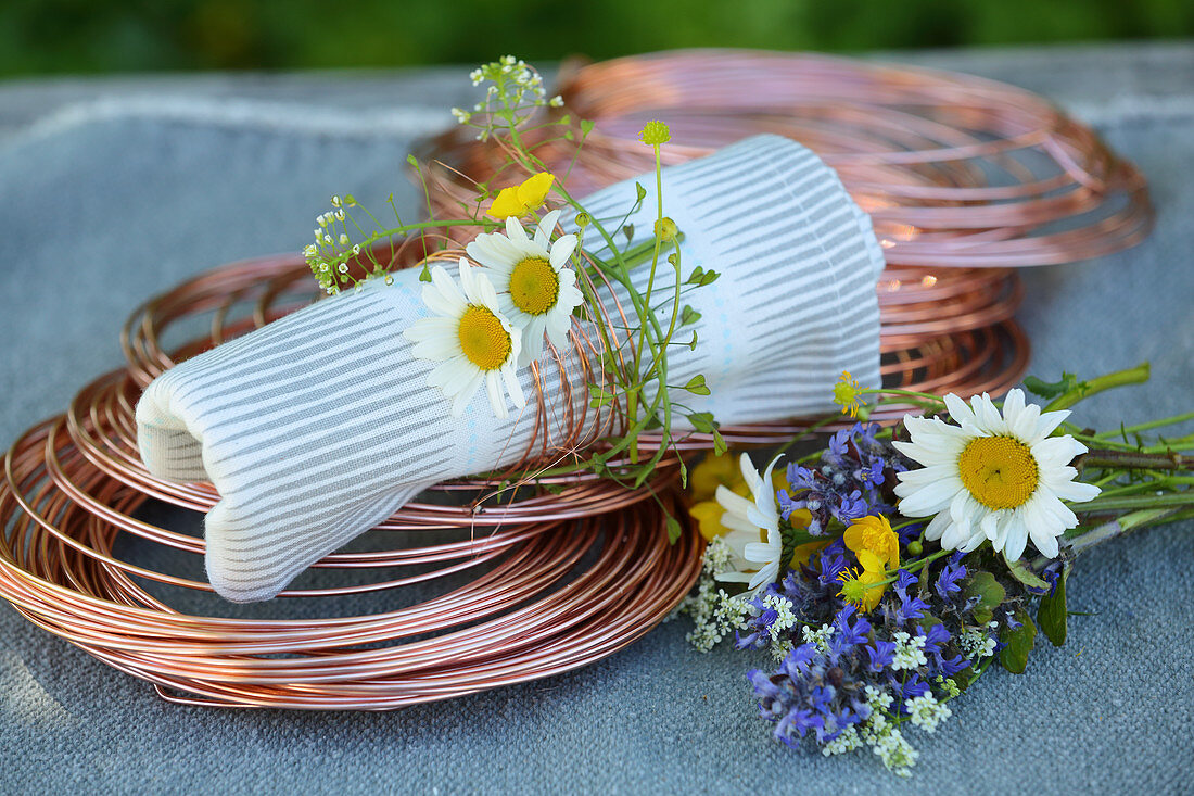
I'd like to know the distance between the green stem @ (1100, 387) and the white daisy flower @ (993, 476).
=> 64 mm
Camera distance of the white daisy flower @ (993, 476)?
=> 359 mm
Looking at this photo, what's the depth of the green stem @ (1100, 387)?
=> 407 mm
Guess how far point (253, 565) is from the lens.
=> 367 mm
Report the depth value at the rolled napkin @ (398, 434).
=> 366 mm
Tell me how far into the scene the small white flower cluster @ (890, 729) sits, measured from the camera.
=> 357 mm
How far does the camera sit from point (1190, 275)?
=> 539 mm
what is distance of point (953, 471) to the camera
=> 362 mm
